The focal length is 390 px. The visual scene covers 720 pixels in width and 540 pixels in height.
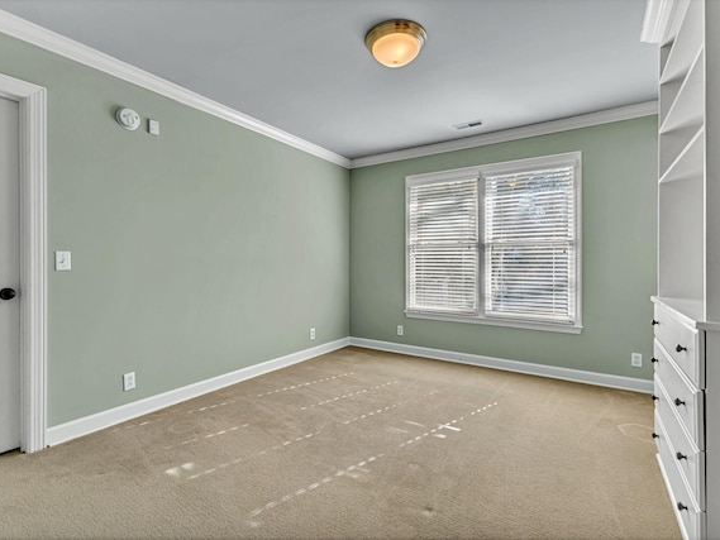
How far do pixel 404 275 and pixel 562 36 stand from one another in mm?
3060

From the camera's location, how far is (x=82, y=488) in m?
2.02

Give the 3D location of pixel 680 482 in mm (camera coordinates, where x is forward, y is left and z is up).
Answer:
(1727, -1418, -942)

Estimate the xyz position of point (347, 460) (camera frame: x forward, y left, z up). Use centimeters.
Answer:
(233, 8, -115)

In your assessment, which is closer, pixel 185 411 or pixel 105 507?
pixel 105 507

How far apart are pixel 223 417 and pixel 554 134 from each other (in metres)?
4.09

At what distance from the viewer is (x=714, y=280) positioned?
4.75 ft

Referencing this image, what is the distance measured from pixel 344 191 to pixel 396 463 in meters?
3.80

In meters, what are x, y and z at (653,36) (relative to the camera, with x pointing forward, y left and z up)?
(2.33, -1.75, 1.40)

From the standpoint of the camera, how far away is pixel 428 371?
4.23 metres

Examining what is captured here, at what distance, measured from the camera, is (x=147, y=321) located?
120 inches

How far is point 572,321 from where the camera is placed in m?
3.93

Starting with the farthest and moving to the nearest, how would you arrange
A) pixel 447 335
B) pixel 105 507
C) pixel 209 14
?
pixel 447 335 > pixel 209 14 > pixel 105 507

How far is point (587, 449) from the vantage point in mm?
2479

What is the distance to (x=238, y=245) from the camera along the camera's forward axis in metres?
3.83

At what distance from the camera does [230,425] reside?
281 cm

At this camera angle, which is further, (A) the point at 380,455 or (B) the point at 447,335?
(B) the point at 447,335

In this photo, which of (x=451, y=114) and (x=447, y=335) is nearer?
(x=451, y=114)

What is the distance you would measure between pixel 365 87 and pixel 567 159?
2.20 meters

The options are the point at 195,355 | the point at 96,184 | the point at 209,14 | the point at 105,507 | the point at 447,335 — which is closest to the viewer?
the point at 105,507

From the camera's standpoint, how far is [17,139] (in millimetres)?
2382

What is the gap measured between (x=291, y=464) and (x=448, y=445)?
40.0 inches

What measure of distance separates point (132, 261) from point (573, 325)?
4065 mm
